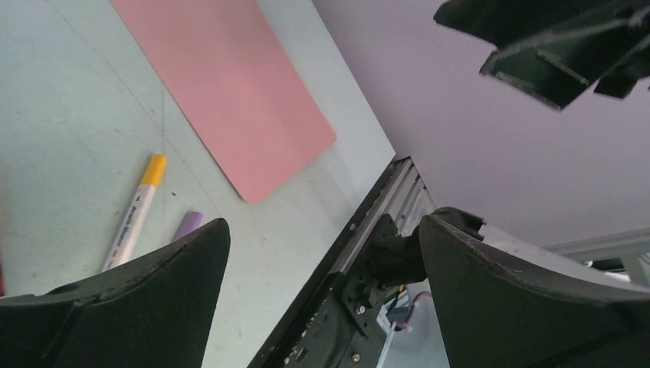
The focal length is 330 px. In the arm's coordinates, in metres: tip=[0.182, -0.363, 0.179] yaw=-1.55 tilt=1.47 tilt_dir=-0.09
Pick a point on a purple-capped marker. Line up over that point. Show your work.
Purple-capped marker: at (192, 218)
Going straight down, the gripper lands at: (153, 287)
Gap right in the image: about 0.015 m
Gap up in the image: about 0.059 m
Image right, in the arm's axes = (cos(yaw), sin(yaw)) = (cos(-1.55), sin(-1.55)) = (0.021, -1.000)
Image up, in the arm's axes = (-sin(yaw), cos(yaw)) = (1.000, 0.021)
Move = gap right * image right + gap up * image up = 0.015 * (0.021, -1.000) + 0.059 * (1.000, 0.021) = (0.059, -0.014) m
New position = tip + move = (0.182, -0.363) + (0.059, -0.014) = (0.241, -0.377) m
Length of the move = sqrt(0.059^2 + (-0.014)^2) = 0.061 m
Lined up already (within 0.02 m)? 0.061 >= 0.02, so no
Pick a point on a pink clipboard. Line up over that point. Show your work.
Pink clipboard: at (208, 42)
Going straight down, the gripper lands at: (153, 287)
Gap right in the image: about -0.012 m, ignoring height (the point only appears right of the landing spot because of the viewpoint)
Gap up in the image: about 0.270 m
Image right, in the arm's axes = (cos(yaw), sin(yaw)) = (cos(-1.55), sin(-1.55)) = (0.021, -1.000)
Image up, in the arm's axes = (-sin(yaw), cos(yaw)) = (1.000, 0.021)
Move = gap right * image right + gap up * image up = -0.012 * (0.021, -1.000) + 0.270 * (1.000, 0.021) = (0.270, 0.018) m
New position = tip + move = (0.182, -0.363) + (0.270, 0.018) = (0.452, -0.345) m
Length of the move = sqrt(0.270^2 + 0.018^2) = 0.271 m
Lined up already (within 0.02 m)? 0.271 >= 0.02, so no
